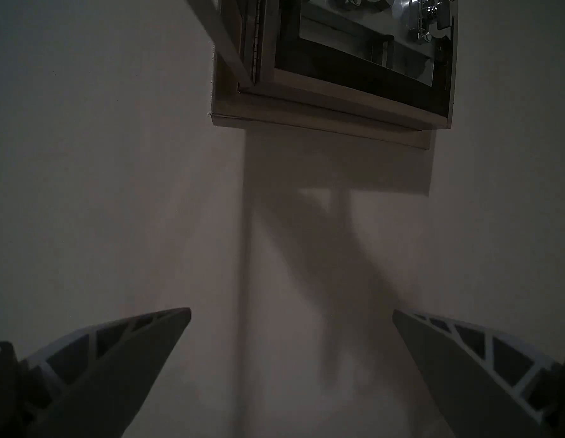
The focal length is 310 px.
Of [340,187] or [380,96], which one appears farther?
[340,187]

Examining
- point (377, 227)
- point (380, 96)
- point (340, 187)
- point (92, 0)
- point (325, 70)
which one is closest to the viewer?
point (92, 0)

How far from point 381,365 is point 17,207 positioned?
1.800 ft

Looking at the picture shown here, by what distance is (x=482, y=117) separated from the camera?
540mm

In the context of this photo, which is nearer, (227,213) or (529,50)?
(227,213)

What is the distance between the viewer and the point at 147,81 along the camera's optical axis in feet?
0.845

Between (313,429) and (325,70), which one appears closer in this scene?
(325,70)

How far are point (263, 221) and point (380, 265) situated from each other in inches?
8.53

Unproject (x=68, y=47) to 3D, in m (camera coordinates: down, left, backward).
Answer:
(-0.139, 0.172, -0.220)

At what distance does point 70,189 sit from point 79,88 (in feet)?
0.271

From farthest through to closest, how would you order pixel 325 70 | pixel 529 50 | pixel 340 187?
pixel 529 50
pixel 340 187
pixel 325 70

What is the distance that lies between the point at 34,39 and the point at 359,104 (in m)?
0.301

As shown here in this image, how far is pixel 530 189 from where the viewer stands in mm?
531

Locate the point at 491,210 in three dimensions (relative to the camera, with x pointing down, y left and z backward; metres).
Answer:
(-0.019, -0.432, -0.595)

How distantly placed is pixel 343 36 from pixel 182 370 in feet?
1.339

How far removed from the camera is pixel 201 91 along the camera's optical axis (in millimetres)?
283

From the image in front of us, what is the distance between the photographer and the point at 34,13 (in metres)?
0.200

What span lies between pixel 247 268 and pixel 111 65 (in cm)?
23.3

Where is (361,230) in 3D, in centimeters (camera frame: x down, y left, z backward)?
(1.6, -11.0, -42.3)

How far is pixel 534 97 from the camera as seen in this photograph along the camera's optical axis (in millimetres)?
511

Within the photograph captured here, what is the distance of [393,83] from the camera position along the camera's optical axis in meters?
0.344

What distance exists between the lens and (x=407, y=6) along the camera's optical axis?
34.8 centimetres

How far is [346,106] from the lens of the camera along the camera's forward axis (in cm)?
33.1
